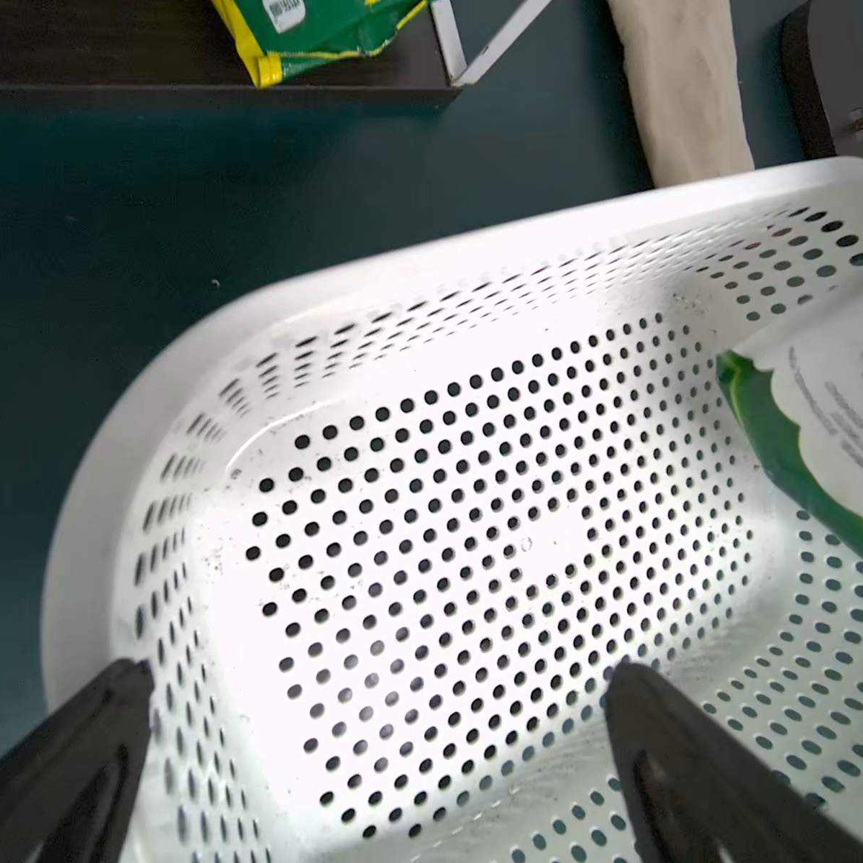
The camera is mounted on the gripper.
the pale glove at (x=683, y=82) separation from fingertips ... 14.8 inches.
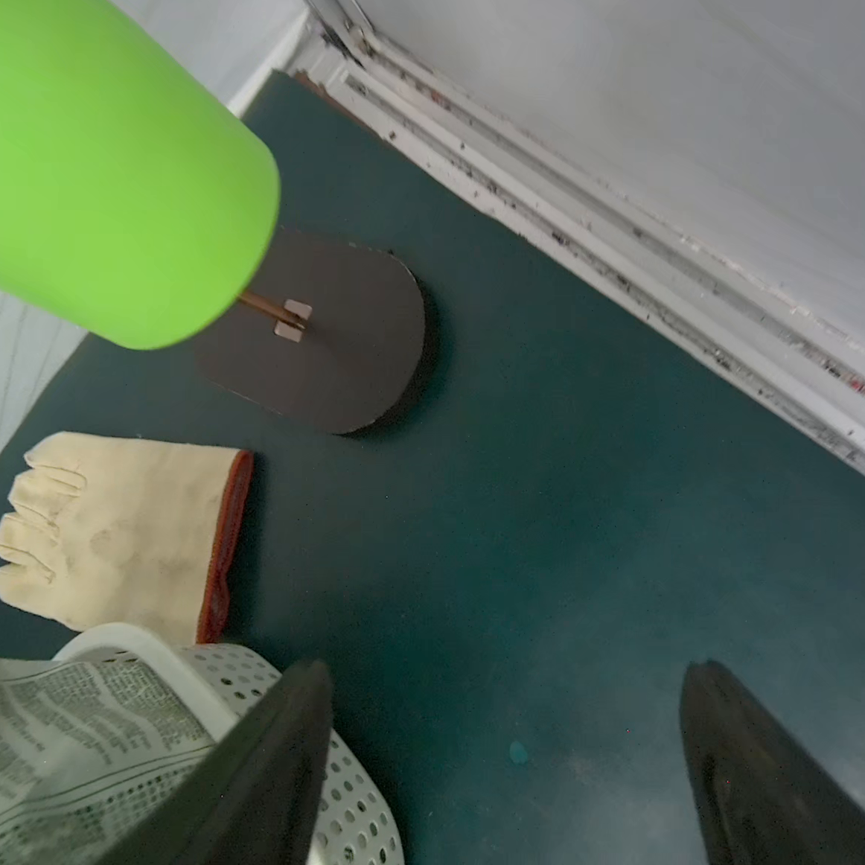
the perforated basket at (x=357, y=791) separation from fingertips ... 8.6 inches.
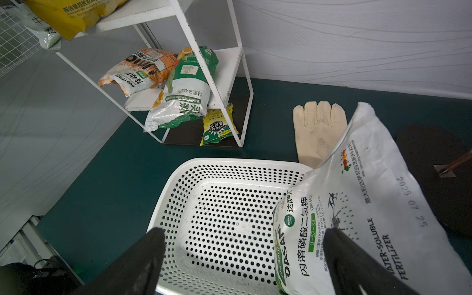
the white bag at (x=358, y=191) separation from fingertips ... 5.9 inches.
